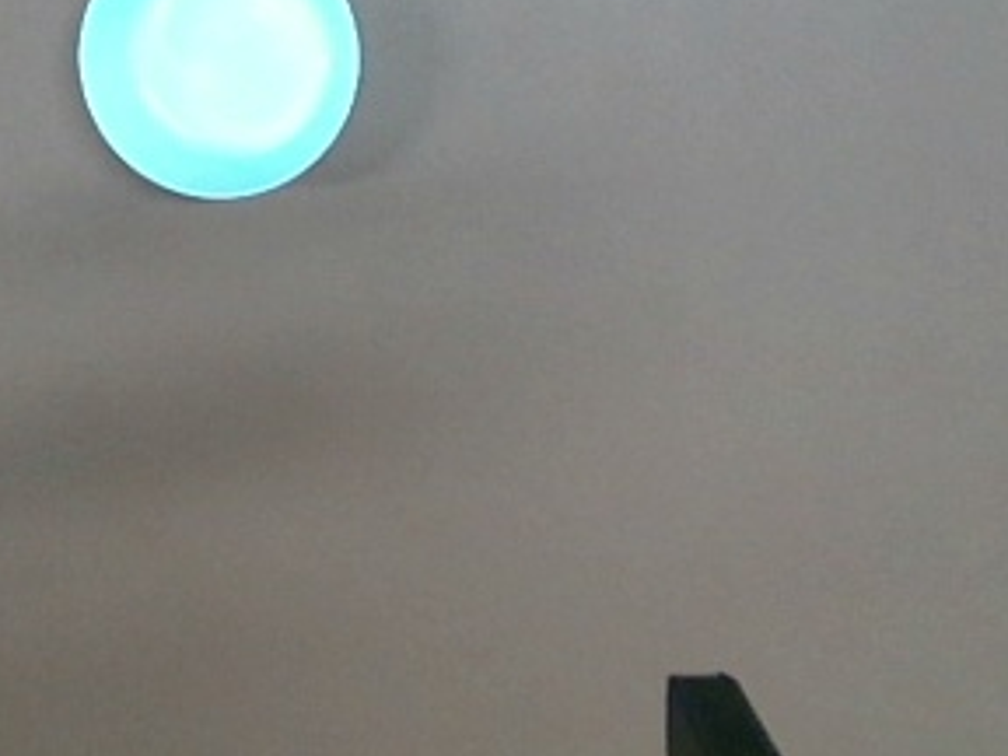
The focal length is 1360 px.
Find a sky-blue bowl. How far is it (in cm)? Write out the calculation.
Pixel: (218, 57)
Opposite edges: (78, 59), (362, 59)
Apparent size = 362 - 78 = 284 px
Actual size ≈ 12.2 cm
Depth = focal length × actual size / apparent size = 1360 × 12.2 / 284 = 58.4 cm
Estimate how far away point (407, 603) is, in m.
0.638
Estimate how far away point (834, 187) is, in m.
0.602
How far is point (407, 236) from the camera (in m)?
0.615
